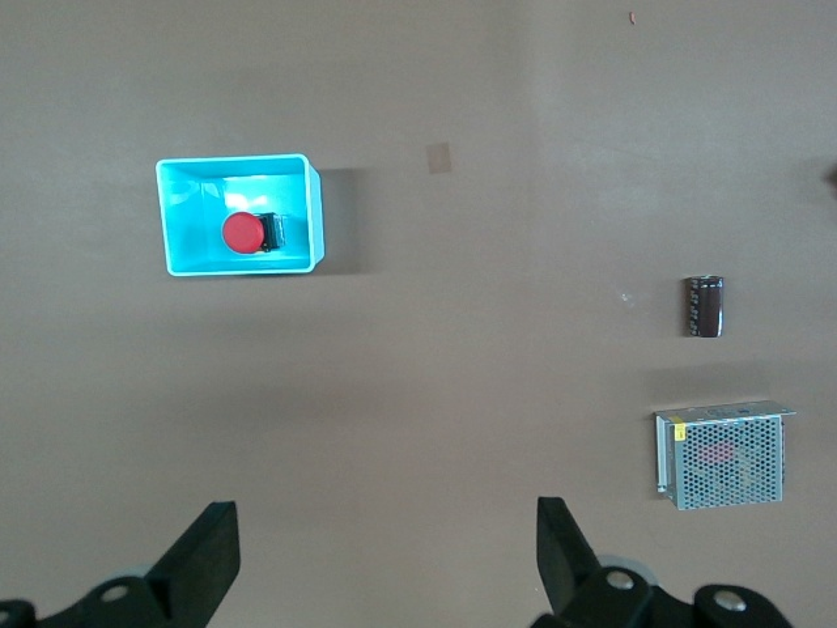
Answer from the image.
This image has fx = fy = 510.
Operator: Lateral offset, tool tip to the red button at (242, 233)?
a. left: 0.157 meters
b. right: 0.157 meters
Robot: a
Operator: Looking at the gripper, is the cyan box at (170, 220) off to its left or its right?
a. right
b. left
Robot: b
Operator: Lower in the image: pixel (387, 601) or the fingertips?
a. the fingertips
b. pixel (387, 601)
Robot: b
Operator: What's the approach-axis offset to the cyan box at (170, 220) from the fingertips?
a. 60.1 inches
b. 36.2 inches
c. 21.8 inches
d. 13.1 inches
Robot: d
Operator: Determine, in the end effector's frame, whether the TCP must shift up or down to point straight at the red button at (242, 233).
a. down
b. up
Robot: b
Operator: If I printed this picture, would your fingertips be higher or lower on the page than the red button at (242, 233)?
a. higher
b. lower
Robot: b
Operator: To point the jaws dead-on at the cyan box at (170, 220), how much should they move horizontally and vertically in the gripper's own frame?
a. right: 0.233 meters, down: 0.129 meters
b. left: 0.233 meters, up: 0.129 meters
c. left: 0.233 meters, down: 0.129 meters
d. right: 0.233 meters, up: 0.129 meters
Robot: b
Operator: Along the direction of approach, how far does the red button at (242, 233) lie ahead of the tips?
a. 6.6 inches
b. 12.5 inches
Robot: b
